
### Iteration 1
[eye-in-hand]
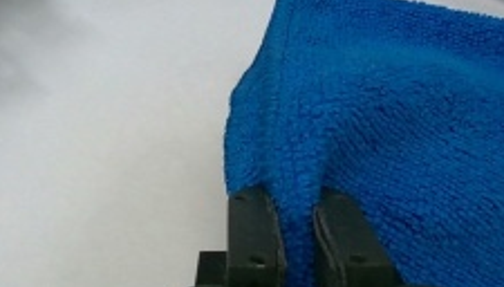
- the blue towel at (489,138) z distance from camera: 0.140 m
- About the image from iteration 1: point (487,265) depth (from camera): 0.124 m

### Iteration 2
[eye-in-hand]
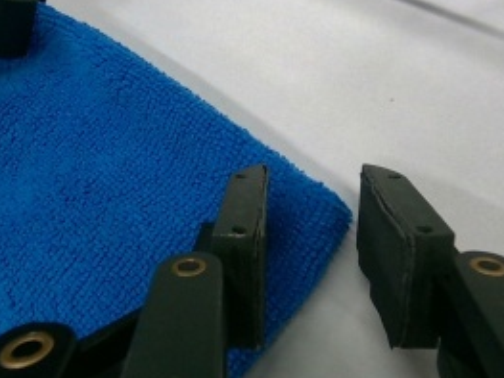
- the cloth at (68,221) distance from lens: 0.113 m
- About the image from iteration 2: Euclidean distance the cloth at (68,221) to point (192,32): 0.089 m
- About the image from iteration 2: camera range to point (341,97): 0.131 m

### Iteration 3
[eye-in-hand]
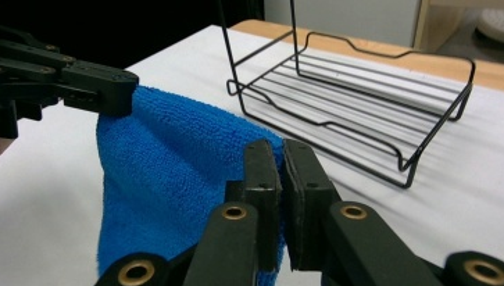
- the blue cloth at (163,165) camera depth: 0.165 m
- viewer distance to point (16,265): 0.254 m
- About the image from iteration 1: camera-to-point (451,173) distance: 0.133 m
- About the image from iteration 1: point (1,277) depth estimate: 0.198 m
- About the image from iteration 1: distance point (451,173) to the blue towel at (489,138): 0.018 m
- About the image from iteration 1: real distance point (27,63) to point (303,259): 0.244 m
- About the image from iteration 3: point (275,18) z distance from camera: 1.801 m
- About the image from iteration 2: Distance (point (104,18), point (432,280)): 0.169 m
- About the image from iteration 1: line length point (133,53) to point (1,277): 0.129 m
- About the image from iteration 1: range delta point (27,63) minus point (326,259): 0.201 m
